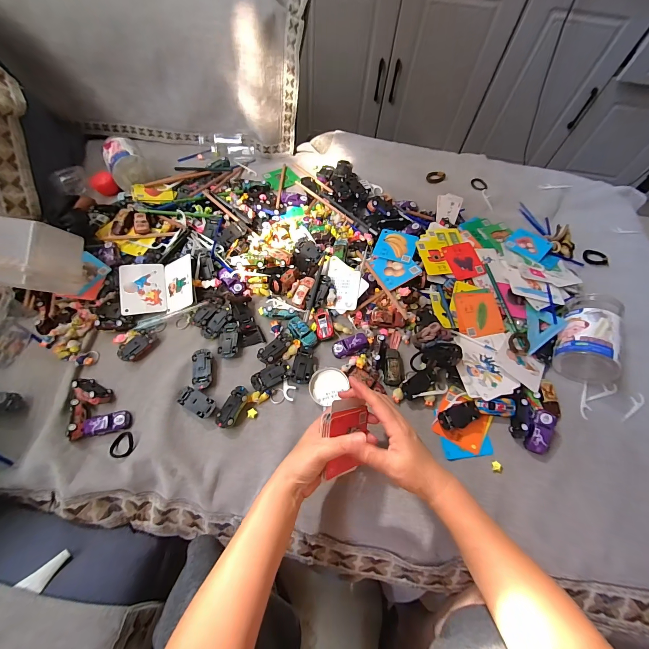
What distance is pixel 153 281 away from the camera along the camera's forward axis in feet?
1.890

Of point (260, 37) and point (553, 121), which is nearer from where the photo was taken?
point (260, 37)

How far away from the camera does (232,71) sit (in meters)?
0.661

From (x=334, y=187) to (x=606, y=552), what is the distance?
2.494 feet

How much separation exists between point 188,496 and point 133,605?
0.155 m

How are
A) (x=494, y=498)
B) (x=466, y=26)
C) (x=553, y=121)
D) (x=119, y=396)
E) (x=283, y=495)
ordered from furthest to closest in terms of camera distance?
(x=553, y=121), (x=466, y=26), (x=119, y=396), (x=494, y=498), (x=283, y=495)

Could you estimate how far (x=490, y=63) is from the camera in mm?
1035

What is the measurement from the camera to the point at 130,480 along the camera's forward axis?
1.434ft

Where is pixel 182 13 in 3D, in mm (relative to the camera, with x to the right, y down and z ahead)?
(-277, -610, 597)

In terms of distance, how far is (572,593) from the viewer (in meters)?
0.410

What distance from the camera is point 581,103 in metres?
1.081

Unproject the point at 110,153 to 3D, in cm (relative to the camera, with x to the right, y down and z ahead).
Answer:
(-47.1, -37.6, 67.1)

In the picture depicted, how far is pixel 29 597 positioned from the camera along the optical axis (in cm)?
38.5

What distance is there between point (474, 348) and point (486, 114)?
3.632ft

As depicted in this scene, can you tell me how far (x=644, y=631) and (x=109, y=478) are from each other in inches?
30.12

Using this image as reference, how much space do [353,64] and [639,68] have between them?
2.970 feet

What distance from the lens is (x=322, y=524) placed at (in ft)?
1.412

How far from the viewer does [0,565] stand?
1.309ft

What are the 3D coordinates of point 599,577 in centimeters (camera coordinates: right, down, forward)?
(36.5, 33.5, 40.4)

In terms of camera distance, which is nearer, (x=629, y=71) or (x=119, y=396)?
(x=119, y=396)

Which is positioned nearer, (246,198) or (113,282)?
(113,282)

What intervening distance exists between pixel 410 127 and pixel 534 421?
123.5cm

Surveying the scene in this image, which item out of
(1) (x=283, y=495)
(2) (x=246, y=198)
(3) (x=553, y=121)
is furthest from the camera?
(3) (x=553, y=121)
